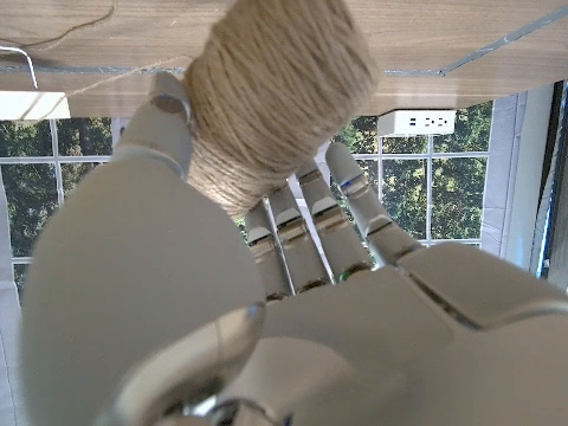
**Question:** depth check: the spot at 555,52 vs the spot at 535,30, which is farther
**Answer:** spot at 555,52

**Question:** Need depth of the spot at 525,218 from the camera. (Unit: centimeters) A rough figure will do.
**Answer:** 71

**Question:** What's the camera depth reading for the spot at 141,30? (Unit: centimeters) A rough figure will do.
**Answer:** 23

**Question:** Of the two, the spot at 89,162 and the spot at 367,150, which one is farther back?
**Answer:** spot at 367,150

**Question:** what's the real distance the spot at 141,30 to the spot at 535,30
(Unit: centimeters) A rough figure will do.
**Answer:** 37

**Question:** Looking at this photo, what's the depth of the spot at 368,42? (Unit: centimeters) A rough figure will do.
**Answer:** 28

